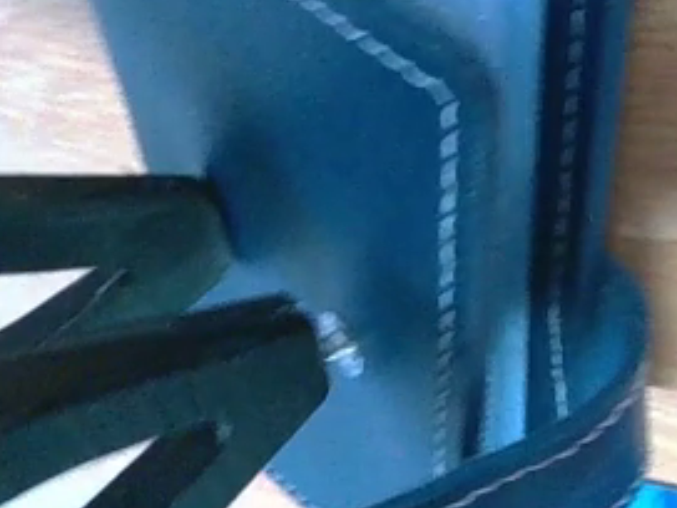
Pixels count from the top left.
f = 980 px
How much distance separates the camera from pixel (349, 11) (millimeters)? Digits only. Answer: 88
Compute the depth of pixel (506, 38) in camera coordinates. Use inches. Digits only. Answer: 3.4
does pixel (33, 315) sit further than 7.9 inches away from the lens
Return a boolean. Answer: false
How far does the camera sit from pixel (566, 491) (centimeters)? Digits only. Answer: 9.5
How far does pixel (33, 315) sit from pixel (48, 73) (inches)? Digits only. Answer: 2.5
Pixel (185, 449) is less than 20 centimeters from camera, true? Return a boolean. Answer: true
